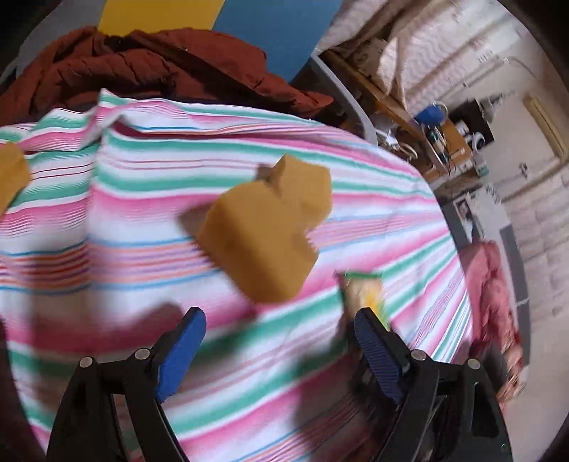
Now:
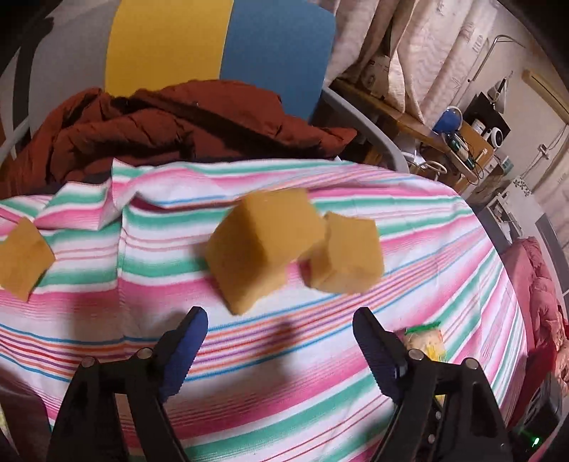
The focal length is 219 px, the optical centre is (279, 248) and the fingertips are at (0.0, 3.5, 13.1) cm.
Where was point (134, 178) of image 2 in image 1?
[118, 106]
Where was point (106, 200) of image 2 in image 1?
[89, 123]
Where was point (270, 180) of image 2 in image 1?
[240, 122]
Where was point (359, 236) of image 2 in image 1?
[311, 178]
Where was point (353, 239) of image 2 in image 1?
[306, 179]
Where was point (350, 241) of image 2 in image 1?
[303, 179]
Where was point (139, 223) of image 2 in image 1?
[116, 144]
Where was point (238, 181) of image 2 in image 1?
[211, 119]
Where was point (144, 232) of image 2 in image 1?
[120, 152]
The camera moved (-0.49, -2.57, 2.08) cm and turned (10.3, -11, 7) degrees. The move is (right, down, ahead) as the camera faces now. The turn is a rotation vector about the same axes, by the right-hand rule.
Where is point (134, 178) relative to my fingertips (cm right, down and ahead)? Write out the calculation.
Match in image 1: (118, 106)
Lens distortion: too large to triangulate
Depth ≈ 14.6 cm
Right of the camera ≈ -12.1 cm
Down from the camera ≈ -5.8 cm
Offset = (right, down, depth) - fingertips = (-12.1, -5.8, 14.6) - (0.0, 3.5, 13.1) = (-12.1, -9.3, 1.5) cm
Would closing now pinch that exact spot? no
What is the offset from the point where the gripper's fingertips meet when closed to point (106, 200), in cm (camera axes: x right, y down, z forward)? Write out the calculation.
Match in image 1: (89, 123)
Lens distortion: too large to triangulate
Depth ≈ 14.6 cm
Right of the camera ≈ -15.4 cm
Down from the camera ≈ -4.3 cm
Offset = (right, down, depth) - fingertips = (-15.4, -4.3, 14.6) - (0.0, 3.5, 13.1) = (-15.4, -7.8, 1.5) cm
Would closing now pinch that exact spot? no
